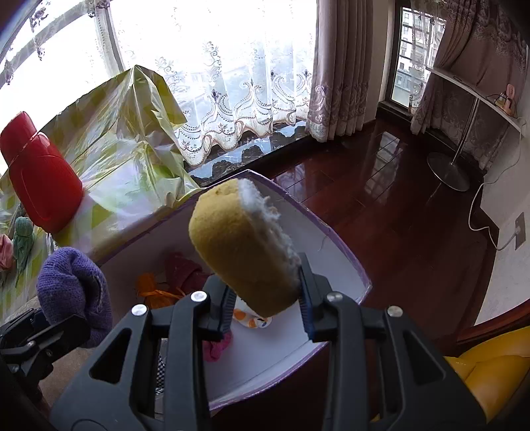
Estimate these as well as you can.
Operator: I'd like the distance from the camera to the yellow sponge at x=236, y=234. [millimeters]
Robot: approximately 71 millimeters
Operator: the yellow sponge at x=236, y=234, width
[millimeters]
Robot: approximately 33 millimeters
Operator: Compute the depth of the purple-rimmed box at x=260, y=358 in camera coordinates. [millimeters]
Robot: approximately 232 millimeters
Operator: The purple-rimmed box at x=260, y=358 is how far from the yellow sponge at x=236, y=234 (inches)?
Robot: approximately 10.3 inches
